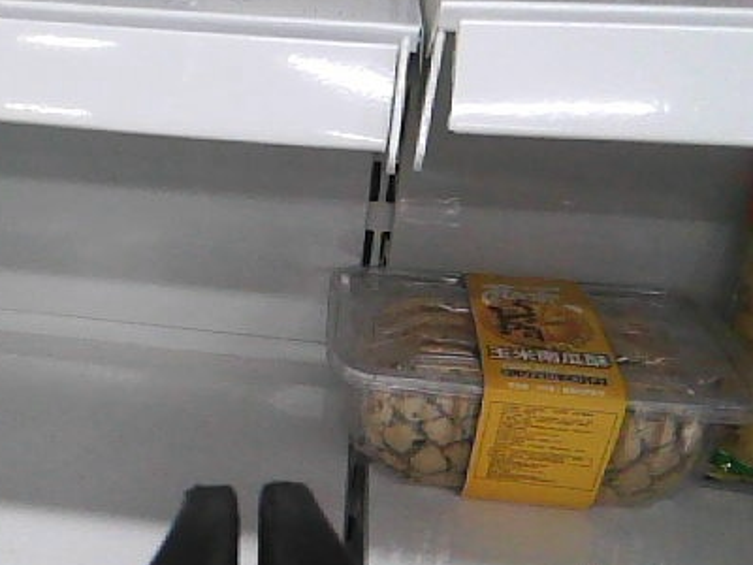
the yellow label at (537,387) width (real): 7.3 cm.
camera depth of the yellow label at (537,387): 50.0 cm.
